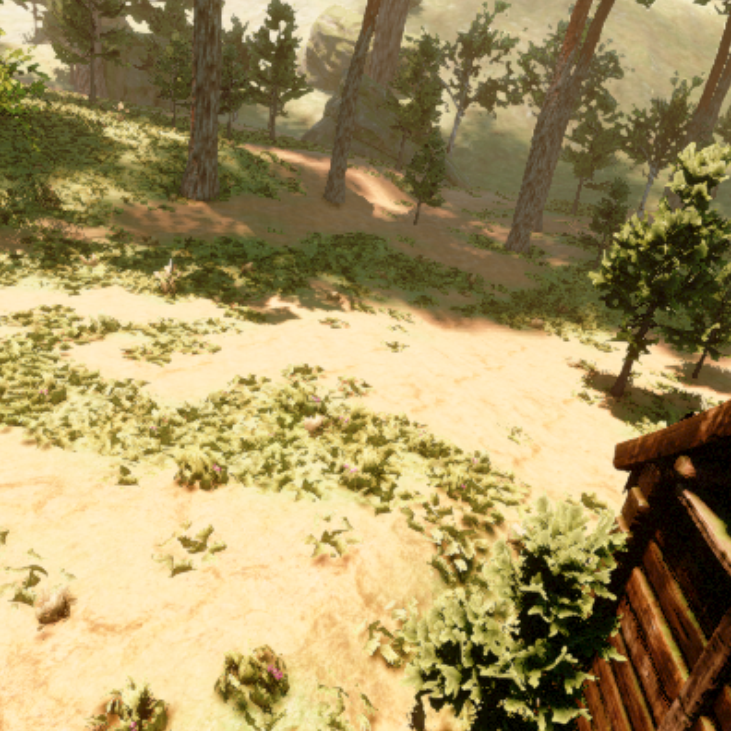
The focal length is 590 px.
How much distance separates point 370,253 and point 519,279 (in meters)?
6.27

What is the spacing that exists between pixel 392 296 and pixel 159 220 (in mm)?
7736

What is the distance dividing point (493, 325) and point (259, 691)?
14.5 metres

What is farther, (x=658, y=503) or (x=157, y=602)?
(x=157, y=602)

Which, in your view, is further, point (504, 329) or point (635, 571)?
point (504, 329)

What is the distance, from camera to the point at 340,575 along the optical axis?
7.23 metres

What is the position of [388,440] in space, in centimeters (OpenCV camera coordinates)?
(42, 128, 989)

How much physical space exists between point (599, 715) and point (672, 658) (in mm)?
1629

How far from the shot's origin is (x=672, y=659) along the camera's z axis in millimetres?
4719

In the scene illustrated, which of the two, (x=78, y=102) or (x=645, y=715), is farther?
(x=78, y=102)

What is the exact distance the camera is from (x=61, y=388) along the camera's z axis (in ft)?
32.4

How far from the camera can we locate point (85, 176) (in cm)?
2063

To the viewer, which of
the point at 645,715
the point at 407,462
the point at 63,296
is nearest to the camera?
the point at 645,715

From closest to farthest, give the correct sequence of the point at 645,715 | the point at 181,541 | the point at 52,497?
the point at 645,715
the point at 181,541
the point at 52,497

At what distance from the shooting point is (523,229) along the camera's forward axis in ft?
82.8

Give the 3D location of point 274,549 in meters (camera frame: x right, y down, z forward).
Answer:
(-1.11, 2.30, 7.32)

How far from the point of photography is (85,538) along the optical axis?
7153 mm

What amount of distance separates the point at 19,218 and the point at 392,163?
68.2ft

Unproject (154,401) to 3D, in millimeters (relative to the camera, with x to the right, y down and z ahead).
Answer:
(-3437, 621, 9973)

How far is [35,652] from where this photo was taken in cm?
600

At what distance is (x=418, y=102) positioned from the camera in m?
30.6

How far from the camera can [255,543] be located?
24.2 feet

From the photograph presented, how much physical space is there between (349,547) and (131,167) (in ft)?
62.4
